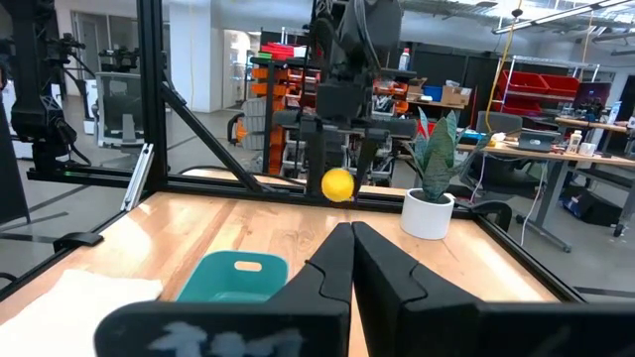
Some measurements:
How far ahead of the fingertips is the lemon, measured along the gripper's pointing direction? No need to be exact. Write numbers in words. two hundred seventy-four millimetres
